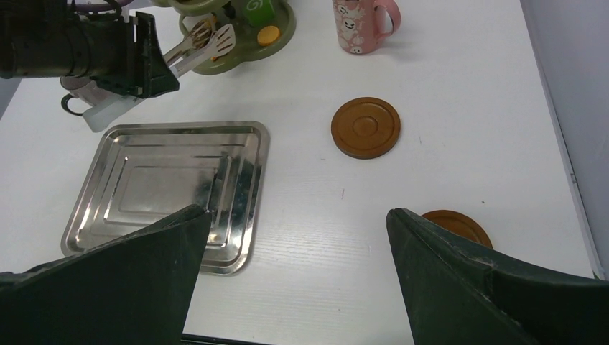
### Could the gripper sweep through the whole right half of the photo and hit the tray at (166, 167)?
No

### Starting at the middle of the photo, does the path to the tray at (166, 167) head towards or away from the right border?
Away from

